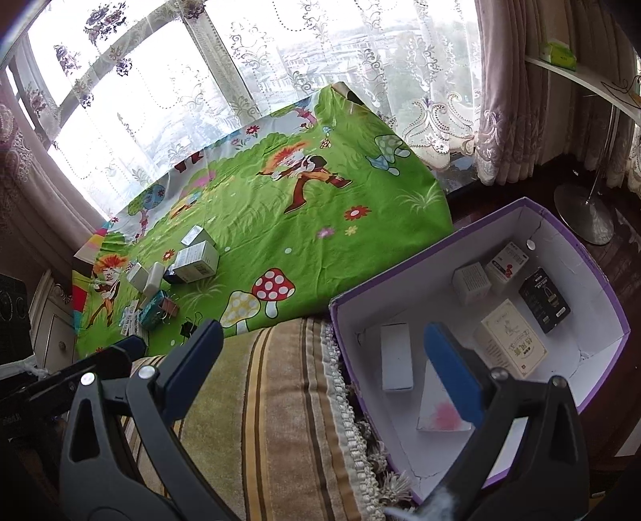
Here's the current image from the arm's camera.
### If I'm looking through this camera, how far away is the spot at pixel 219,277? No need to be exact. Spell it out.
fourteen inches

### Locate a green cartoon cloth with one point.
280,224

### Does the spot at pixel 180,94 fall at a range of less than 15 inches from the camera? Answer yes or no.
no

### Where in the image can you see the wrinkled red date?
wrinkled red date not visible

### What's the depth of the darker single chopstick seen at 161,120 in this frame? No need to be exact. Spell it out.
not in this picture

